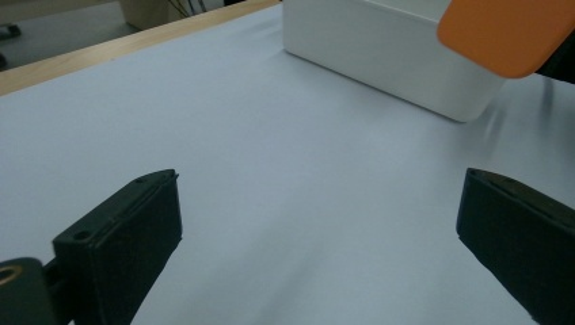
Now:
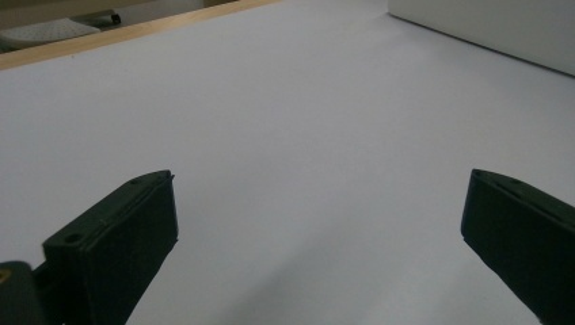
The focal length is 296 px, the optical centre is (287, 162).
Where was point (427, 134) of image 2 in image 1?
[303, 213]
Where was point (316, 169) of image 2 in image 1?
[170, 285]
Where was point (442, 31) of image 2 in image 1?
[335, 71]
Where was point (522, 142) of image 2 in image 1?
[396, 210]
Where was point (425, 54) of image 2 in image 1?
[315, 102]
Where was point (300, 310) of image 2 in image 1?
out of view
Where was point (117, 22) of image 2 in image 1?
[16, 34]
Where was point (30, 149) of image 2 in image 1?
out of view
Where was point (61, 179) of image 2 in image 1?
out of view
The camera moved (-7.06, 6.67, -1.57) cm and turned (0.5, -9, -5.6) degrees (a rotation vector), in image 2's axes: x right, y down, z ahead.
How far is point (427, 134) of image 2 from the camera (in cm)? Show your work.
Same point in image 1: (303, 213)
Lens distortion: small
Corrected for the turn = (303, 213) rotated by (-0.5, 9, 5.6) degrees = (345, 220)
Parallax in y = 220 - 134 = 86 px
Pixels from centre = 220 - 162 = 58 px
Depth = (focal length * move down - pixels from centre * move ahead) / parallax = (296 * 6.67 - 58 * (-1.57)) / 86 = (1974.32 - (-91.06)) / 86 = 2065.38 / 86 = 24.0 cm
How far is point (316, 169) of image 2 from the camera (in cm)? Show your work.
Same point in image 1: (170, 285)
Lens distortion: small
Corrected for the turn = (170, 285) rotated by (-0.5, 9, 5.6) degrees = (210, 273)
Parallax in x = 210 - 316 = -106 px
Pixels from centre = 210 - 287 = -77 px
Depth = (focal length * move right - pixels from centre * move ahead) / parallax = (296 * (-7.06) - (-77) * (-1.57)) / (-106) = (-2089.76 - 120.89) / (-106) = -2210.65 / (-106) = 20.9 cm
